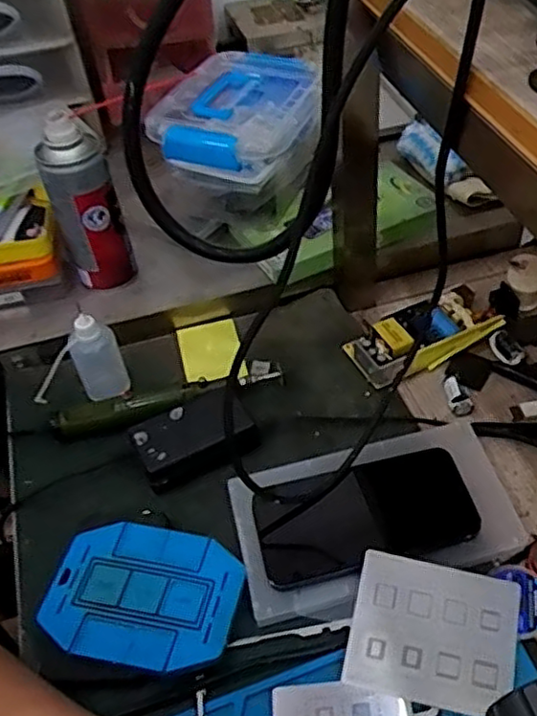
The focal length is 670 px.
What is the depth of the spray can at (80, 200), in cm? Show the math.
Edge pixels: (53, 111), (113, 288)
Actual size ≈ 15.8 cm
Apparent size = sqrt((113 - 53)^2 + (288 - 111)^2) = 187 px
Depth = focal length * actual size / apparent size = 670 * 15.8 / 187 = 56.6 cm
